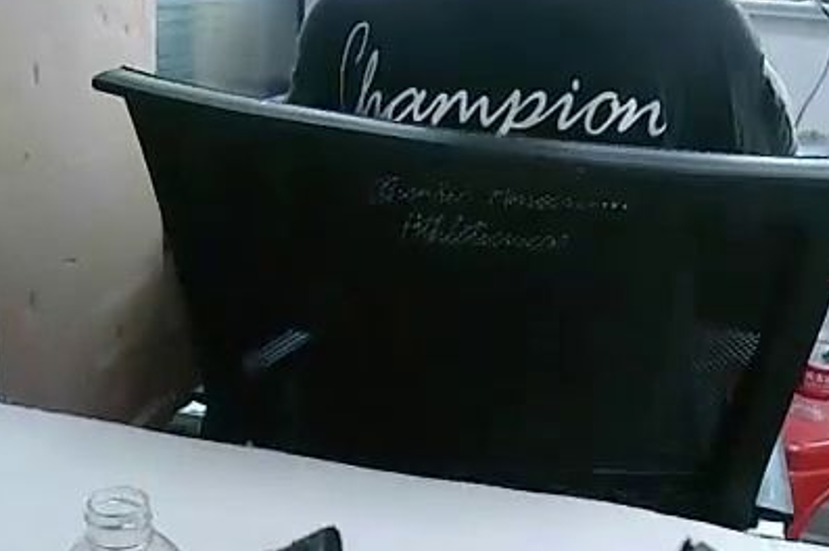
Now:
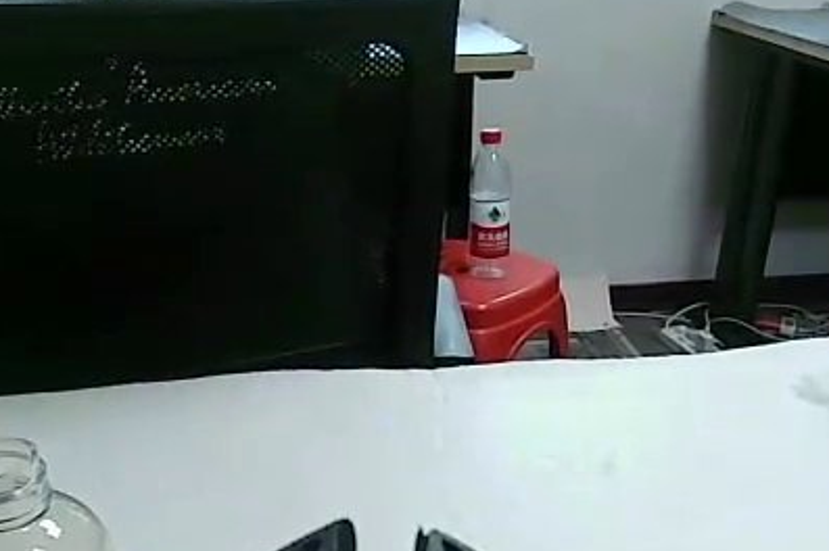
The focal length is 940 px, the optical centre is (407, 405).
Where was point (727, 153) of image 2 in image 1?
out of view
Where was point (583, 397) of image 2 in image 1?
out of view
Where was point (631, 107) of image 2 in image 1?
out of view
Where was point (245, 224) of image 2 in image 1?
[603, 350]
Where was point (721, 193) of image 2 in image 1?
out of view
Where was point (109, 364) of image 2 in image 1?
[448, 447]
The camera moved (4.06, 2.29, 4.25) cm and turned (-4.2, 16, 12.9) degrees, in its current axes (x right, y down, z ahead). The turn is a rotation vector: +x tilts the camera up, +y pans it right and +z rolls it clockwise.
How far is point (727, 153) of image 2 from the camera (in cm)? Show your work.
Same point in image 1: out of view, so can't triangulate
Depth by eye ≈ 208.0 cm
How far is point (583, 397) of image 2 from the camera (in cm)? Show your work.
Same point in image 1: out of view, so can't triangulate
Depth by eye ≈ 46.4 cm
